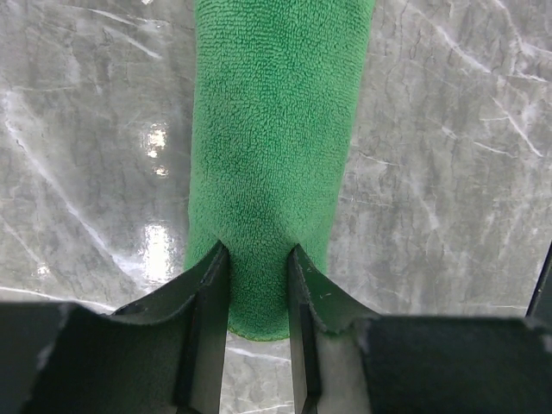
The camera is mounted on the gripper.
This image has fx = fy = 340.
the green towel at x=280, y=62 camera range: 110 millimetres.
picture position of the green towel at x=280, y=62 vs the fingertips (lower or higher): Higher.
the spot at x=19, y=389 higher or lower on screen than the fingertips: Lower.
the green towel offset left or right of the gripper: 7 millimetres right.
